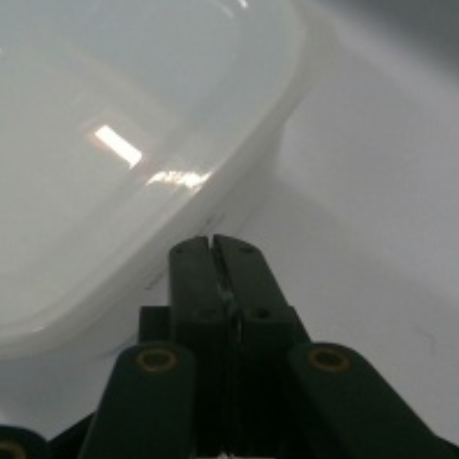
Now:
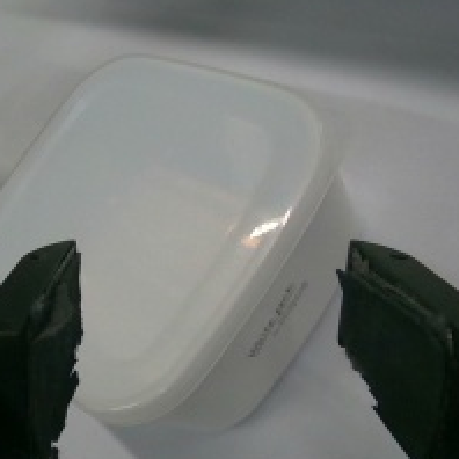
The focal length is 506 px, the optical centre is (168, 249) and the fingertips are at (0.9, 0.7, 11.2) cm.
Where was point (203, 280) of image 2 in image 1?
[111, 199]
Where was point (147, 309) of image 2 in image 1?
[29, 214]
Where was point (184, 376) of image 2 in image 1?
[68, 310]
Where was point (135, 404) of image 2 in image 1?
out of view
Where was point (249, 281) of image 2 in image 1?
[168, 220]
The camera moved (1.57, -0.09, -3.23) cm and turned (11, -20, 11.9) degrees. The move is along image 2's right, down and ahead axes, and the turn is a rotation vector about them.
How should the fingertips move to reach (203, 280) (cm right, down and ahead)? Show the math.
Same point in image 1: (111, 199)
Lens distortion: small
Corrected for the turn = (111, 199) rotated by (-11, 20, -11.9) degrees = (290, 291)
Shift in x = 290 − 203 = 87 px
Pixels from centre = 290 − 168 = 122 px
Depth = (focal length × move right − pixels from centre × move ahead) ÷ shift = (506 × 1.57 − 122 × (-3.23)) ÷ 87 = (794.42 − (-394.06)) ÷ 87 = 1188.48 ÷ 87 = 13.7 cm
Right of the camera = (x − centre x) × depth ÷ focal length = (203 − 168) × 13.7 ÷ 506 = 0.9 cm
Down from the camera = (y − centre y) × depth ÷ focal length = (280 − 249) × 13.7 ÷ 506 = 0.8 cm
Offset = (right, down, depth) − fingertips = (0.9, 0.8, 13.7) − (0.9, 0.7, 11.2) = (0.0, 0.1, 2.5) cm
Between the fingers? no
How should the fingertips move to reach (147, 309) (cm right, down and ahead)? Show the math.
Same point in image 1: (29, 214)
Lens distortion: small
Corrected for the turn = (29, 214) rotated by (-11, 20, -11.9) degrees = (214, 322)
Shift in x = 214 − 147 = 67 px
Pixels from centre = 214 − 168 = 46 px
Depth = (focal length × move right − pixels from centre × move ahead) ÷ shift = (506 × 1.57 − 46 × (-3.23)) ÷ 67 = (794.42 − (-148.58)) ÷ 67 = 943 ÷ 67 = 14.1 cm
Right of the camera = (x − centre x) × depth ÷ focal length = (147 − 168) × 14.1 ÷ 506 = -0.6 cm
Down from the camera = (y − centre y) × depth ÷ focal length = (309 − 249) × 14.1 ÷ 506 = 1.7 cm
Offset = (right, down, depth) − fingertips = (-0.6, 1.7, 14.1) − (0.9, 0.7, 11.2) = (-1.5, 1.0, 2.9) cm
Between the fingers? no
